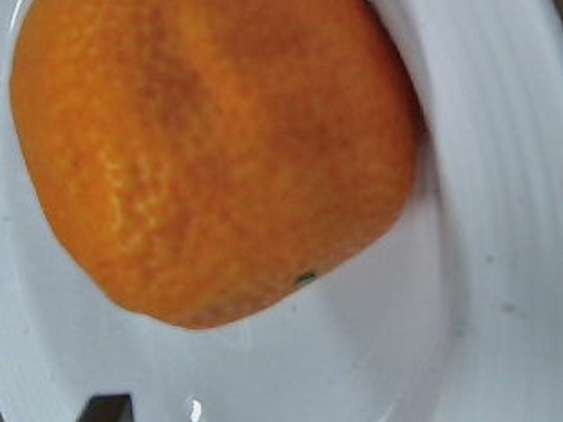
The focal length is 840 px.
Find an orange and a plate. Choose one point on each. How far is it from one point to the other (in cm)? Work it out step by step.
Orange: at (214, 105), depth ≈ 12.8 cm
Plate: at (428, 393), depth ≈ 15.3 cm
Offset across the image ≈ 6.3 cm
Depth offset = 15.3 - 12.8 = 2.5 cm
Distance = √(offset across the image² + depth offset²) = √(6.3² + 2.5²) = 6.8 cm
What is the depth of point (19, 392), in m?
0.252
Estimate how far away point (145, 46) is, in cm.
13.0
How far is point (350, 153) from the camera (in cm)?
13.5
